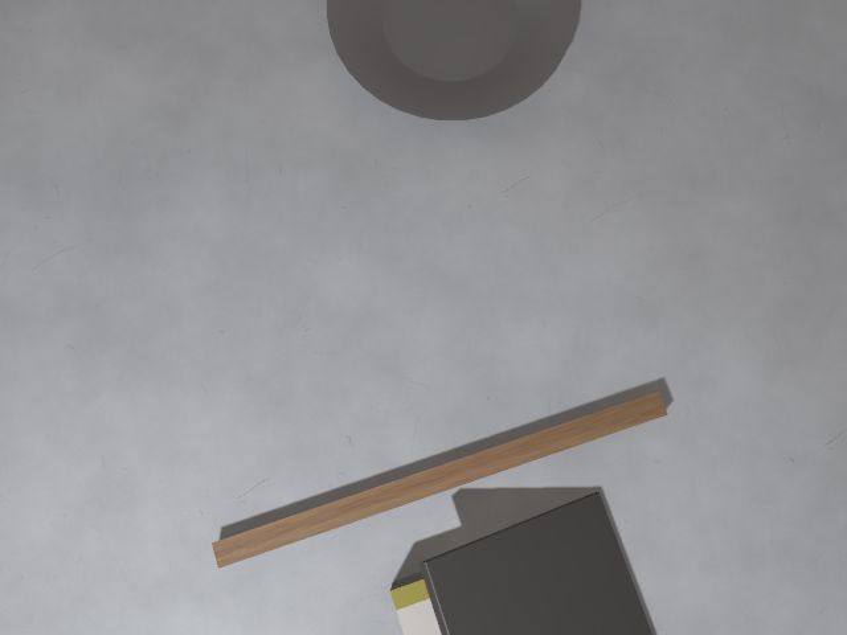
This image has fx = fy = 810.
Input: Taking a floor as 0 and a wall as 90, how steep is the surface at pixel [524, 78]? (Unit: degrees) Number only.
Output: 23
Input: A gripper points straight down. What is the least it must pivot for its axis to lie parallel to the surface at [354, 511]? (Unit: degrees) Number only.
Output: 90
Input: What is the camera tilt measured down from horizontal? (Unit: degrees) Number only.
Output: 78
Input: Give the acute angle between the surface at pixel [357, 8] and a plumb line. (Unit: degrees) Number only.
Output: 67
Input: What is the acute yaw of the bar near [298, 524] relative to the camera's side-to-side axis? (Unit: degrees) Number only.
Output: 18
